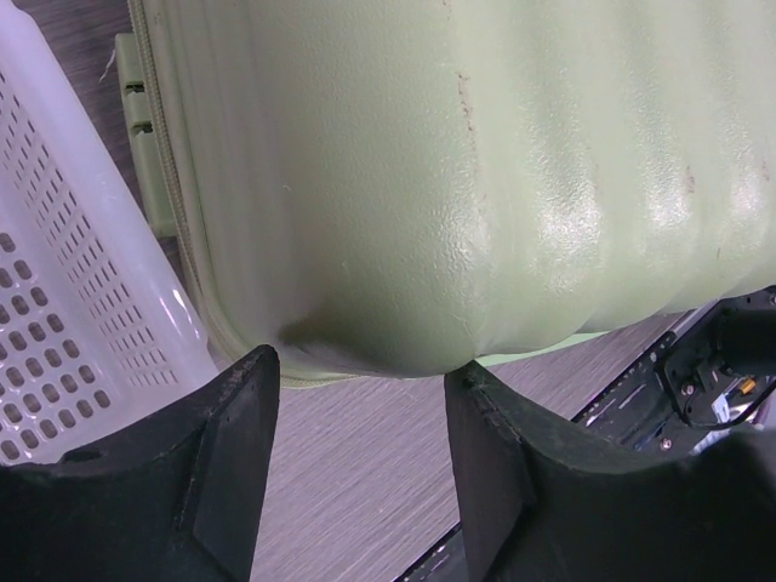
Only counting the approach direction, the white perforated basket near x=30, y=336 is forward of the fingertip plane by 7.5 cm.
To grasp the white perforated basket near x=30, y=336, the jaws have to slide left.
